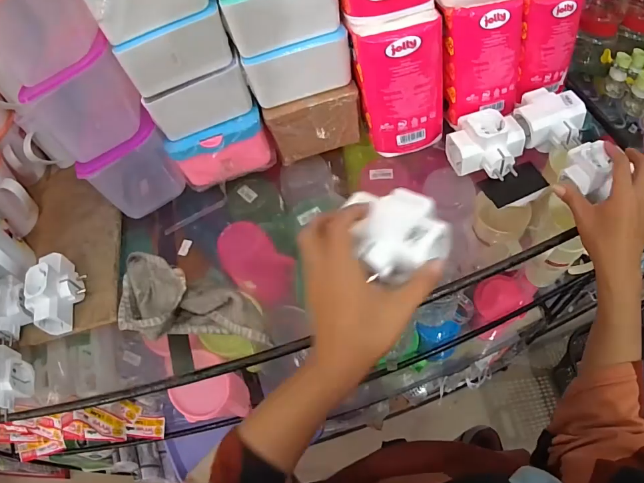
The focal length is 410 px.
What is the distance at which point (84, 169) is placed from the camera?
1.348 feet

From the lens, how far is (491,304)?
27.68 inches

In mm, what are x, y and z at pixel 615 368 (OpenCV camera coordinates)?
(266, 128, 296)

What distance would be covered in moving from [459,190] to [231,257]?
302 millimetres

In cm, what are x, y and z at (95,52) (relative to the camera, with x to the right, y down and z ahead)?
(-21.9, -16.8, 31.1)

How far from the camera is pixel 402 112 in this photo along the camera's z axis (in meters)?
0.439

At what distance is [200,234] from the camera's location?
0.611m

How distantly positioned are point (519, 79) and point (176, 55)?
1.349ft

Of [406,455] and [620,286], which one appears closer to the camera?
[620,286]

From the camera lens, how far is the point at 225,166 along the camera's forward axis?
1.516 feet

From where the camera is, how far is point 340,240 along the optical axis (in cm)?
31.0

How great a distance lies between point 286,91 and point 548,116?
0.308 metres

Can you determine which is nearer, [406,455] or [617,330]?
[617,330]

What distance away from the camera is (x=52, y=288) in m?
0.396

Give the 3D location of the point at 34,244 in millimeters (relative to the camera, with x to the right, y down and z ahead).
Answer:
(-436, 16, 505)

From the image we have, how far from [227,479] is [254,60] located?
0.390 metres

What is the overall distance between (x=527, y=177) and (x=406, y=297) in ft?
0.833

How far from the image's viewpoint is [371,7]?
1.151 feet

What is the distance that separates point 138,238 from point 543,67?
29.00 inches

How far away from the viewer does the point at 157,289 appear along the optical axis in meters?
0.401
